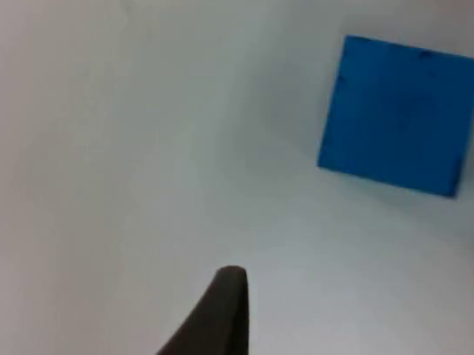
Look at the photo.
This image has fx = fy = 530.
If the robot shifts sideways to the camera's right, does it go away from or toward the blue block at (404, 101)?
A) toward
B) away from
Answer: A
Which side of the frame, right or left, holds the blue block at (404, 101)?
A) left
B) right
Answer: B
